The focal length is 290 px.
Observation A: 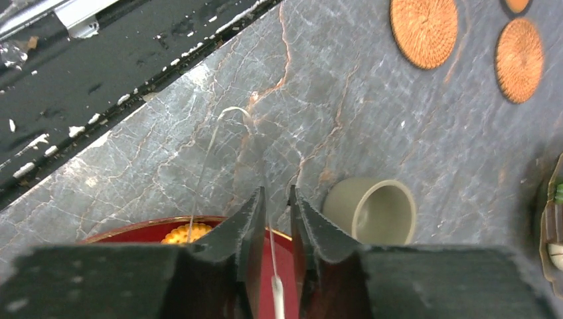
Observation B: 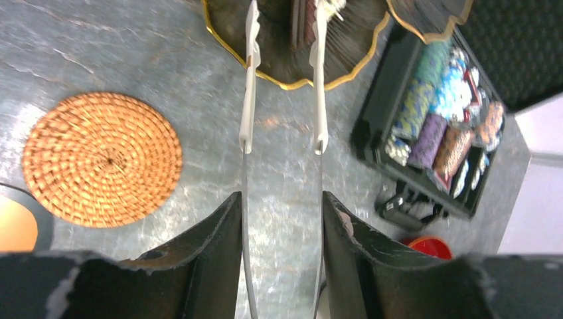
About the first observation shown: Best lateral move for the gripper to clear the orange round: left.
